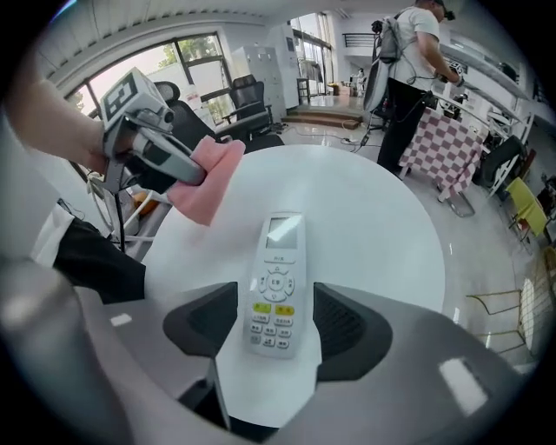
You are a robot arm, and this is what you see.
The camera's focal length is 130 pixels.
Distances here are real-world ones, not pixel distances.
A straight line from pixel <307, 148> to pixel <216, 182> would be 25.2 centimetres long.
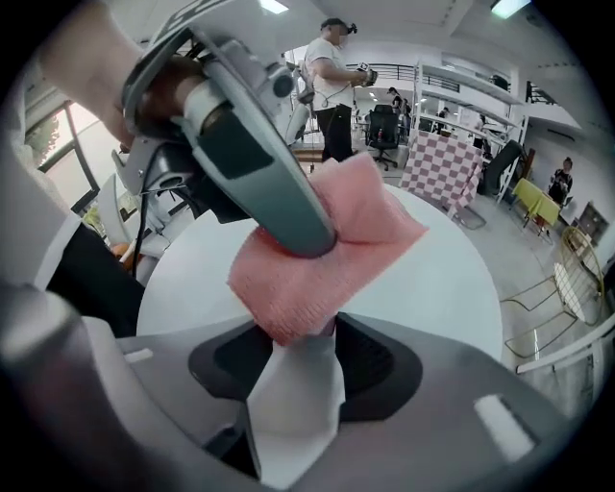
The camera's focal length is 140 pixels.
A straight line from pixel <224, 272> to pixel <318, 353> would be 15.7 centimetres long.
